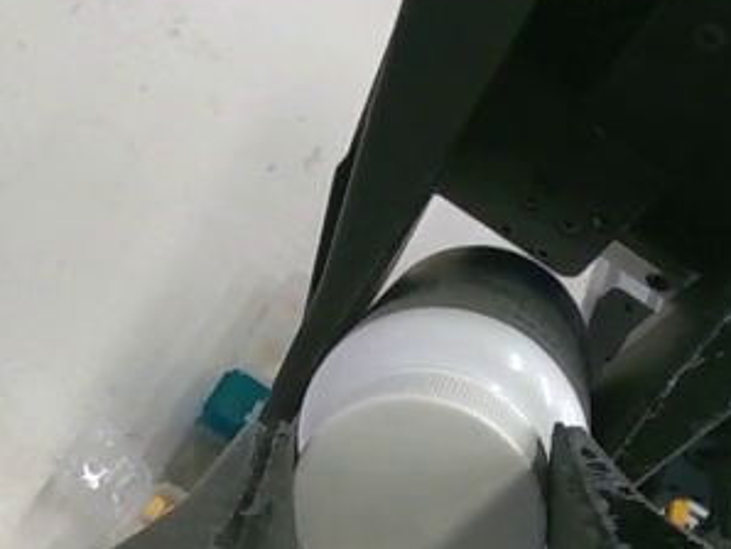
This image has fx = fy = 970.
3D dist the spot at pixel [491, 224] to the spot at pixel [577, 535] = 12.7 centimeters
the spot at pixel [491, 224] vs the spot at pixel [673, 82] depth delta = 5.7 centimeters
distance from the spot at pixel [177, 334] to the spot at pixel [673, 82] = 30.1 centimeters
